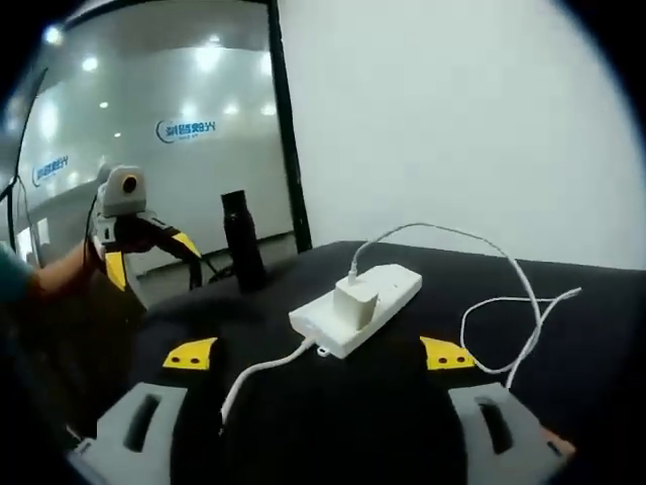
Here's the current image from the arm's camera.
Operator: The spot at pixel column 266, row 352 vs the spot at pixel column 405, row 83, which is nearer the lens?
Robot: the spot at pixel column 266, row 352
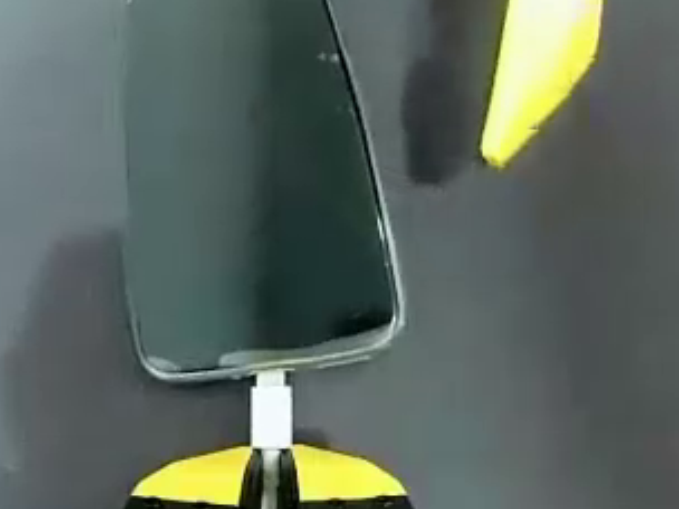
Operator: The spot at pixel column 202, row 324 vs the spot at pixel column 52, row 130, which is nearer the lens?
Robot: the spot at pixel column 202, row 324
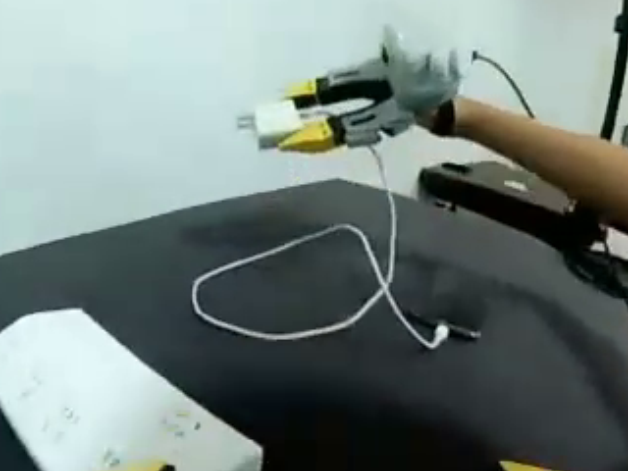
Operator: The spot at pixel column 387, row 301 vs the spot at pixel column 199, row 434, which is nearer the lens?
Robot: the spot at pixel column 199, row 434
